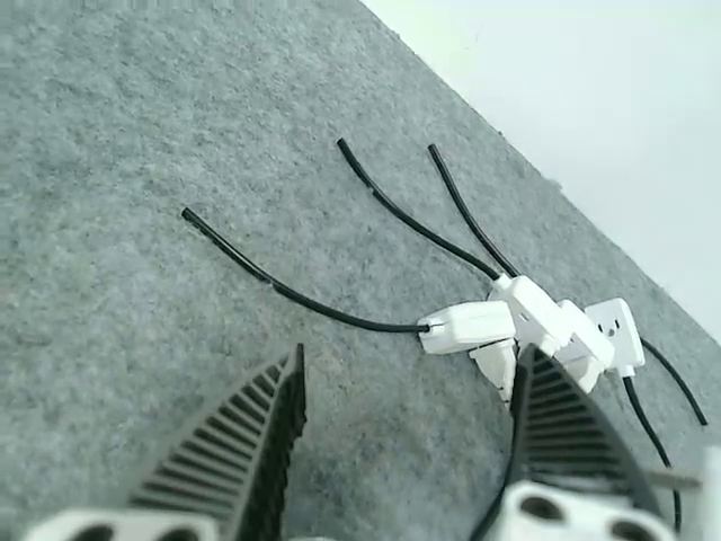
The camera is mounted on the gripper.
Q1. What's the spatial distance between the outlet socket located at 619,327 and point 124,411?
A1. 33.7 centimeters

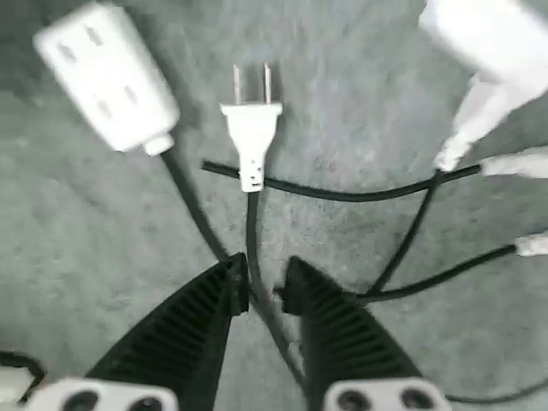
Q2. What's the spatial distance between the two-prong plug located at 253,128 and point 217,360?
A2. 9.4 centimeters

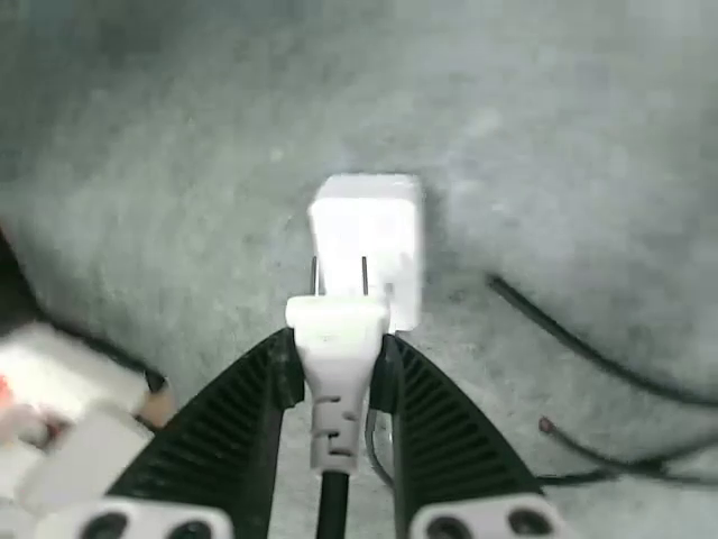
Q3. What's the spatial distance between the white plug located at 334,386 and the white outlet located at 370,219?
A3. 5.1 centimeters

